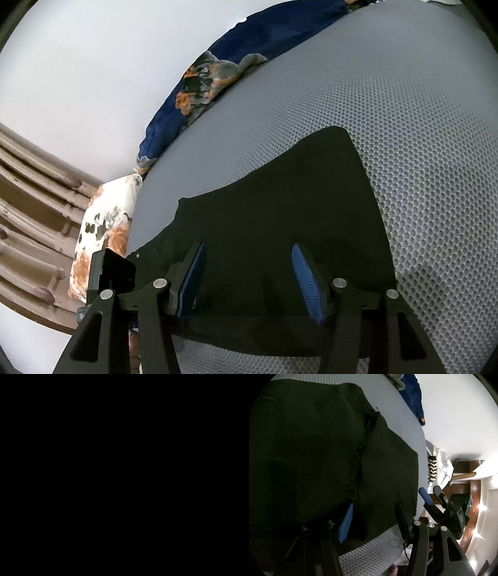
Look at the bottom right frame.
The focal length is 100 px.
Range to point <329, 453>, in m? 0.102 m
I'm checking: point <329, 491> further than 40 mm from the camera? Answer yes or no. yes
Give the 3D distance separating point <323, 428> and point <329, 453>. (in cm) 3.2 cm
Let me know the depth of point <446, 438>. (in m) 0.746 m
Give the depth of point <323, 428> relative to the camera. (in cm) 9.3 cm
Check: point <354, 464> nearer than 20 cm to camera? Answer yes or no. yes
